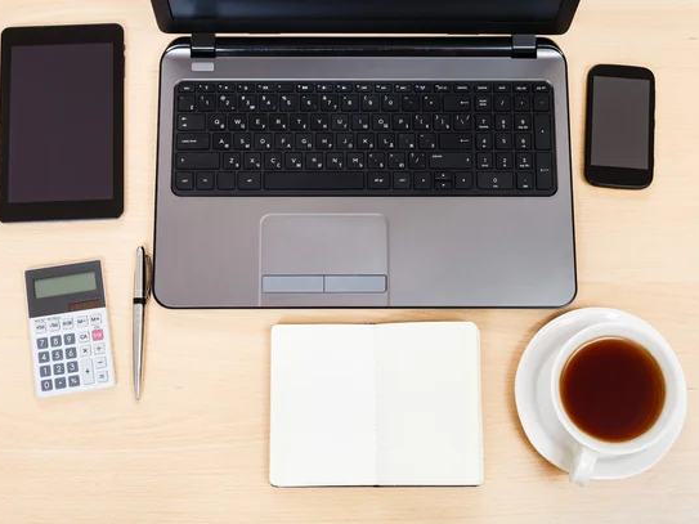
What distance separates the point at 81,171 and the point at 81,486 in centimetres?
32

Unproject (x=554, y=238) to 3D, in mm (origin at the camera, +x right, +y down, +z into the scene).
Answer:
(208, -24, 689)

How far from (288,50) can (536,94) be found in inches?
10.4

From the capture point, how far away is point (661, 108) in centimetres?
73

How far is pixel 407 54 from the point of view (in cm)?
72

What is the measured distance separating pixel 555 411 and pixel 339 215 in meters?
0.28

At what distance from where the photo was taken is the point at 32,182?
701 mm

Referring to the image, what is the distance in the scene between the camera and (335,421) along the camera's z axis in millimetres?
661

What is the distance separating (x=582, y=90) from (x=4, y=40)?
2.05 feet

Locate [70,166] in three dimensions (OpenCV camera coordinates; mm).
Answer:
(-289, -99, 700)

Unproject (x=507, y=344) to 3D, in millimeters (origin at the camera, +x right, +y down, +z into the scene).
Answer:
(161, 84, 690)

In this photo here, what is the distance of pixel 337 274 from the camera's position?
69cm

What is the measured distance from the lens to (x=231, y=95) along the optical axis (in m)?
0.71

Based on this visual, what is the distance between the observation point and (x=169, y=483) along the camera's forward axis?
26.1 inches

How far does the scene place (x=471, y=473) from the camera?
2.13ft

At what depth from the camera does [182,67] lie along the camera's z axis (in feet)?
2.36

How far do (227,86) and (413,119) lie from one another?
0.20m

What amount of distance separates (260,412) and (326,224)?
200mm
